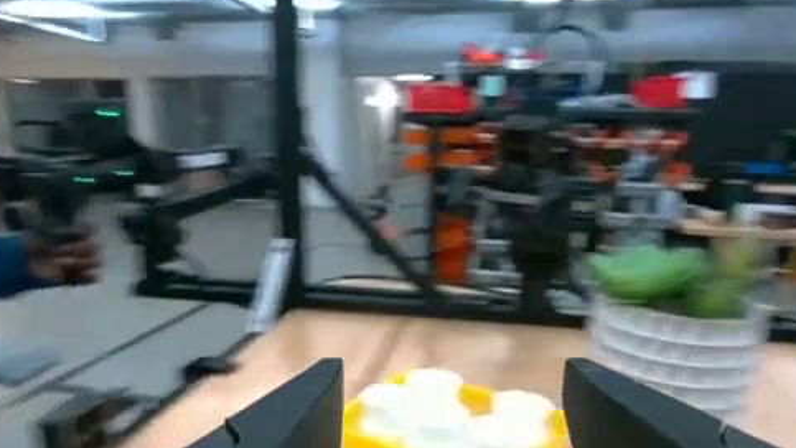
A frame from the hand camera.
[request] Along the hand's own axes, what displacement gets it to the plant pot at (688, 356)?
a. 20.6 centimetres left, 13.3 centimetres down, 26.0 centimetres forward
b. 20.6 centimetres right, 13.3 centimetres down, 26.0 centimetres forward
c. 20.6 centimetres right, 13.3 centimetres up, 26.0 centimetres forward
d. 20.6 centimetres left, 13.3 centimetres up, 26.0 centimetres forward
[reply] b.
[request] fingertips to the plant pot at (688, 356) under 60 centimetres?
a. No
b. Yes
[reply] b.
